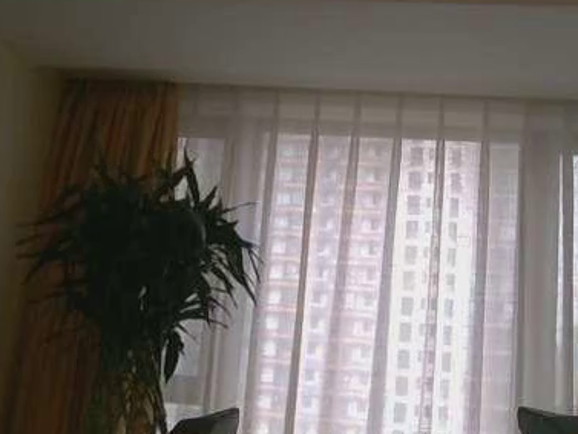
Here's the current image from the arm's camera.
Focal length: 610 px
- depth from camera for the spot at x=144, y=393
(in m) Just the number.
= 1.97
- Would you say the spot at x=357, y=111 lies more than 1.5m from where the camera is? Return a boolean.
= True
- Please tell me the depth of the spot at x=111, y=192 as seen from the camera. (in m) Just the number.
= 1.94
